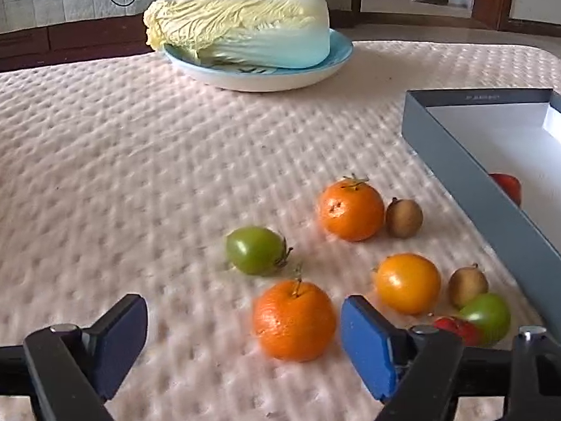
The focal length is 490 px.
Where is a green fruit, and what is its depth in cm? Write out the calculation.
Location: (254, 250)
Endpoints: (225, 251), (290, 251)
Size in pixels = 290 - 225 = 65 px
Real size ≈ 3.5 cm
Depth = focal length * real size / size in pixels = 490 * 3.5 / 65 = 26.4 cm
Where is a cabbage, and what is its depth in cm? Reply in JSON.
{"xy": [240, 29], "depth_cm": 46.6}
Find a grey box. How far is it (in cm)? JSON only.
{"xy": [454, 148], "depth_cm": 31.2}
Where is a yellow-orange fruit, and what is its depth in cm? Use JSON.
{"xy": [408, 283], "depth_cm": 23.3}
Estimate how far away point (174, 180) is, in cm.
34.5
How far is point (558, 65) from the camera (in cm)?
59.2
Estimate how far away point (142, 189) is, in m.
0.334
